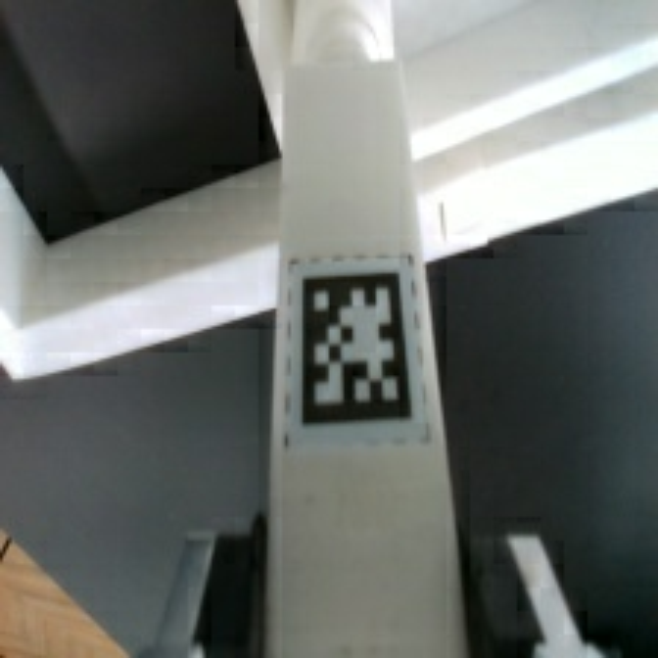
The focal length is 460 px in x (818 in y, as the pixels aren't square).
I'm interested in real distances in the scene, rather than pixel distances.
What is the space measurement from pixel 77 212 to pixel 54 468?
0.154m

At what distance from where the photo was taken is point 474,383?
26.7 centimetres

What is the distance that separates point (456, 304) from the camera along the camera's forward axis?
0.238 m

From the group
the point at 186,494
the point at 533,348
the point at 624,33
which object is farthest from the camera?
the point at 186,494

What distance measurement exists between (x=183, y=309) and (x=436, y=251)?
108 mm

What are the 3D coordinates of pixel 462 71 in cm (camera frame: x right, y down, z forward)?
(4.6, -5.0, 16.6)

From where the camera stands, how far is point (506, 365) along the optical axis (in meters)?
0.259

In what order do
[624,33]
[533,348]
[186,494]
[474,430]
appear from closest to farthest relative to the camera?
[624,33]
[533,348]
[474,430]
[186,494]

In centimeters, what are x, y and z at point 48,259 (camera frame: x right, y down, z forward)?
(-13.7, -1.7, 22.3)

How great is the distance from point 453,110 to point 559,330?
12.2cm

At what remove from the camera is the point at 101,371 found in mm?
272

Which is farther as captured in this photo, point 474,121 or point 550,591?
point 474,121

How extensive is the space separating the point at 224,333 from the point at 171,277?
0.061 m

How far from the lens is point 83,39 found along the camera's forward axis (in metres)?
0.179

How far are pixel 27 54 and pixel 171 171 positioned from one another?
58 millimetres

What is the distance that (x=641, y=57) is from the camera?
155mm

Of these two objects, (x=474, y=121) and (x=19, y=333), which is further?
(x=19, y=333)

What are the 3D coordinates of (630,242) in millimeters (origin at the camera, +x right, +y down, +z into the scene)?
(138, -21, 216)

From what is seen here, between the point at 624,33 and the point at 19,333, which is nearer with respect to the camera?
the point at 624,33

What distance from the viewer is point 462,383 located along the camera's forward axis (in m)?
0.267

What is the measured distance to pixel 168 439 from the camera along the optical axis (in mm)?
302

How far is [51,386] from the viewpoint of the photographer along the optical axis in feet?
0.917

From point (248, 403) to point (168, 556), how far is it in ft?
0.498
